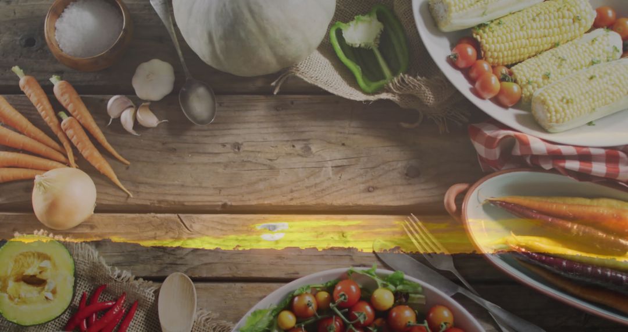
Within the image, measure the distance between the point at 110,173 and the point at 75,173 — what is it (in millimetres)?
36

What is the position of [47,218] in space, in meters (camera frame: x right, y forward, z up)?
(-0.29, 0.52, -0.06)

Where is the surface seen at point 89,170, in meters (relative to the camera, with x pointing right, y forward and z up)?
(-0.25, 0.53, 0.00)

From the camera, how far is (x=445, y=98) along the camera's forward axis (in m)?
0.53

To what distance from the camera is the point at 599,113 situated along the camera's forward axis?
0.50 metres

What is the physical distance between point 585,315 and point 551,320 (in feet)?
0.12

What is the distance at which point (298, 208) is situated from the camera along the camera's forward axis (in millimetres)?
530

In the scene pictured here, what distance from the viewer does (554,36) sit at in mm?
517

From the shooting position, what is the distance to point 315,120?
0.55 meters

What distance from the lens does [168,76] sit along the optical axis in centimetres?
55

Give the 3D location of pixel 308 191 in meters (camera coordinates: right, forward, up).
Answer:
(-0.01, 0.53, -0.03)

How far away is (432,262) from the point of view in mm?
512

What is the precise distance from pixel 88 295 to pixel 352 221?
12.1 inches

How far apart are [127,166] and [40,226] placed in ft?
0.37

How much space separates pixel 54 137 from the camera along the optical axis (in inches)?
21.0

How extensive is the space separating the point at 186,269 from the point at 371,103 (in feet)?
0.93

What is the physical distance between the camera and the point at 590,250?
49 centimetres

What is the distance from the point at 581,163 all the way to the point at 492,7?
0.19 metres
